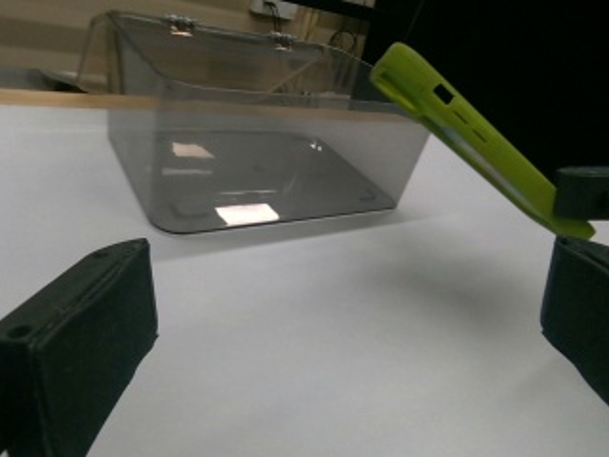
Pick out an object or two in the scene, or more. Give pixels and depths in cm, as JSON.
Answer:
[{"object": "box", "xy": [254, 162], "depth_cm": 26.1}, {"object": "case", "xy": [472, 143], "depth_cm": 21.1}]

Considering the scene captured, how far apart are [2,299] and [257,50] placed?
30.6 cm

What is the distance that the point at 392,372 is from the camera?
0.219m

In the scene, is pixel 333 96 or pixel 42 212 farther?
pixel 333 96

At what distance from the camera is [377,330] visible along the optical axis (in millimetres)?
242

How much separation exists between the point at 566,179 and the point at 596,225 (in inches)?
13.52

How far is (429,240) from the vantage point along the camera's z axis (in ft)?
1.137

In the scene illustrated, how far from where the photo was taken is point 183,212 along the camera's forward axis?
0.844ft

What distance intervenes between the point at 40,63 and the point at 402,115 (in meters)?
1.320

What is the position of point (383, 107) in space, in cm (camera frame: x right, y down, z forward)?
(5.6, -8.5, 29.0)

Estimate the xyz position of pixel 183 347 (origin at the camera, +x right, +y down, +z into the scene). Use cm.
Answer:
(-5.8, 5.7, 19.8)

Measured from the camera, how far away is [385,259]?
1.004ft

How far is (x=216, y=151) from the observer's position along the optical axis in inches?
9.54

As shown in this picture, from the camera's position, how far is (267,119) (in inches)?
9.68

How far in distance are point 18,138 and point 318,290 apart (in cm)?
25.9

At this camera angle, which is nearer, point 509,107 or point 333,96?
point 333,96

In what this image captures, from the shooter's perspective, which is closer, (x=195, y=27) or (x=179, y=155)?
(x=179, y=155)

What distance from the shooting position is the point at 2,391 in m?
0.055
